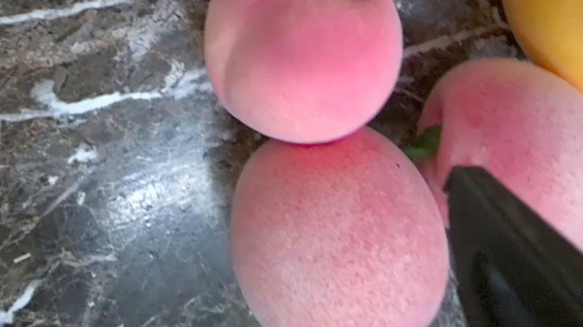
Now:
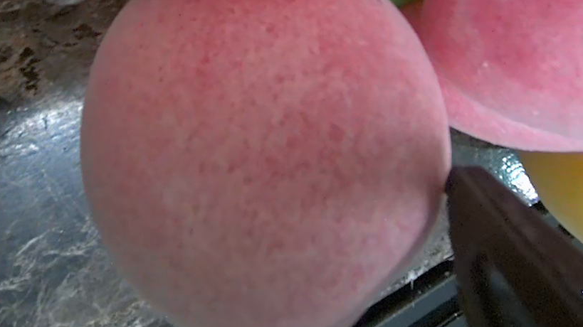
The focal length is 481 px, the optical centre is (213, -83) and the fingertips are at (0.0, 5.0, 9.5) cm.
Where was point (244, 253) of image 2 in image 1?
[322, 306]
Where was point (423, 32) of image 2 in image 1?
[435, 179]
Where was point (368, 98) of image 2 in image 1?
[386, 227]
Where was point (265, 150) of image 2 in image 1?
[331, 252]
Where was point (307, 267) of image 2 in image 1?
[355, 317]
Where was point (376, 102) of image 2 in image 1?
[391, 229]
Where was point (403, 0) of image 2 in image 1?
[424, 155]
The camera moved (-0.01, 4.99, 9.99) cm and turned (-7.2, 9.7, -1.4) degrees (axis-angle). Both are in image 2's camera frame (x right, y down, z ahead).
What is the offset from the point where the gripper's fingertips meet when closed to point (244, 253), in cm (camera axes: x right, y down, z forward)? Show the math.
Same point in image 1: (322, 306)
Lens distortion: small, but non-square pixels can throw off triangulation
Estimated depth ≈ 8.0 cm
Right of the camera ≈ 0.5 cm
Down from the camera ≈ 5.3 cm
Offset = (right, down, depth) − fingertips = (0.5, 5.3, 8.0) − (0.0, 5.0, 9.5) = (0.5, 0.3, -1.5) cm
Between the fingers? yes
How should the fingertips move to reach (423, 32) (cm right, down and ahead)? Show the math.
Same point in image 1: (435, 179)
Lens distortion: small
With the camera's turn undone = (435, 179) rotated by (7.2, -9.7, 1.4) degrees = (328, 97)
Shift in x = 328 − 423 = -95 px
Pixels from centre = 328 − 213 = 115 px
Depth = (focal length × move right − pixels from centre × move ahead) / shift = (481 × (-0.01) − 115 × 9.99) / (-95) = (-4.81 − 1148.85) / (-95) = -1153.66 / (-95) = 12.1 cm
Right of the camera ≈ 5.3 cm
Down from the camera ≈ 2.7 cm
Offset = (right, down, depth) − fingertips = (5.3, 2.7, 12.1) − (0.0, 5.0, 9.5) = (5.3, -2.3, 2.6) cm
Between the fingers? no
